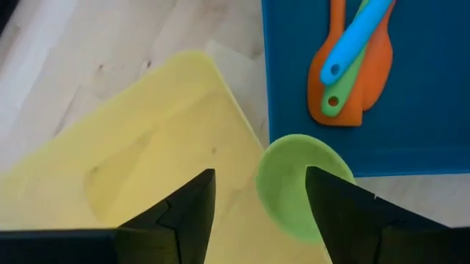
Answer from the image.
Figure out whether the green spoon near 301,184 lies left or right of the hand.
My answer: right.
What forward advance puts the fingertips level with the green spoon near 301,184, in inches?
Still 0.3 in.
